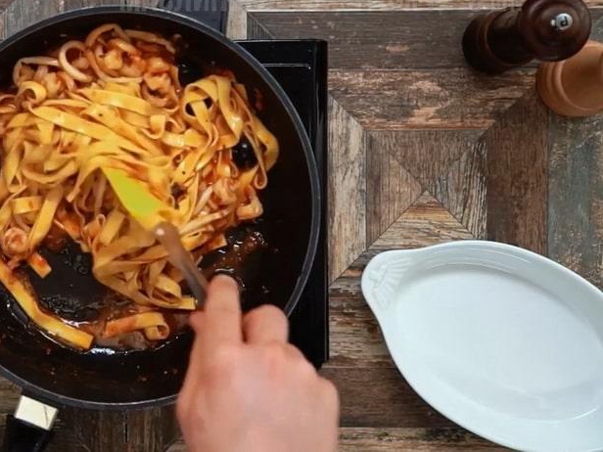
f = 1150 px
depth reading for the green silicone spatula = 77.9 centimeters
